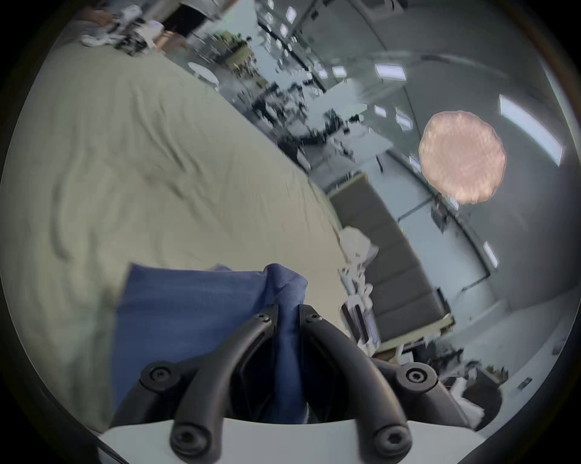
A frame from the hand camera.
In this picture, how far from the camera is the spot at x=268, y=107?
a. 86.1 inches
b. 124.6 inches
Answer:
b
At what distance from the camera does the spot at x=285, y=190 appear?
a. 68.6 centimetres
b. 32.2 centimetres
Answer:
a
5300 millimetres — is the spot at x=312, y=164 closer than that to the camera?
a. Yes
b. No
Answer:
a
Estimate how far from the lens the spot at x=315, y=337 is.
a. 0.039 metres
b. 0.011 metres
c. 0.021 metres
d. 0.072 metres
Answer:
d
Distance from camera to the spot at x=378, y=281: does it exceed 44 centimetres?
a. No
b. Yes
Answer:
b
